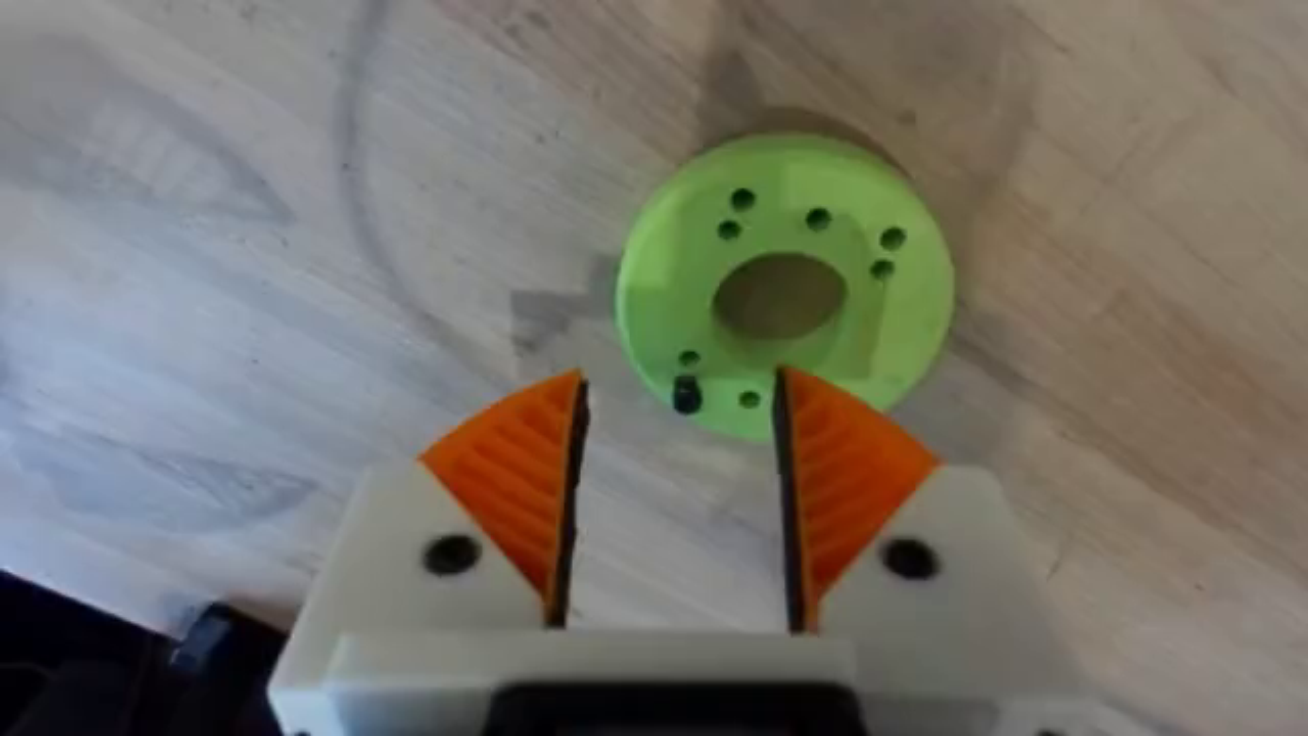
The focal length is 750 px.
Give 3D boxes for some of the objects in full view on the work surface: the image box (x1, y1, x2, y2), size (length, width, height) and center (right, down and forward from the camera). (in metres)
- green round disc: [615, 135, 954, 440]; [0.075, 0.065, 0.041]; [0.031, -0.025, 0.187] m

